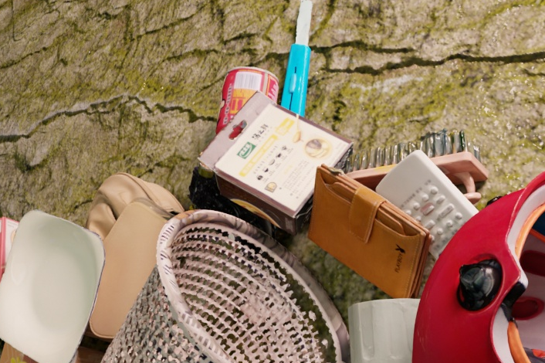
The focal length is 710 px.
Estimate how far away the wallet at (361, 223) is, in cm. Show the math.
Endpoints: (313, 196), (423, 273)
Physical span: about 13.0 cm
Apparent span = sqrt((423 - 313)^2 + (273 - 196)^2) = 134 px
Depth = focal length * physical span / apparent span = 710 * 13.0 / 134 = 68.9 cm
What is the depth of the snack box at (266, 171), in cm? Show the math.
Endpoints: (201, 153), (307, 213)
Physical span: about 13.1 cm
Apparent span = sqrt((307 - 201)^2 + (213 - 153)^2) = 122 px
Depth = focal length * physical span / apparent span = 710 * 13.1 / 122 = 76.2 cm
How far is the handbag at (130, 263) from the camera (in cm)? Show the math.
Endpoints: (164, 189), (87, 333)
Physical span: about 19.9 cm
Apparent span = sqrt((164 - 87)^2 + (333 - 189)^2) = 163 px
Depth = focal length * physical span / apparent span = 710 * 19.9 / 163 = 86.7 cm
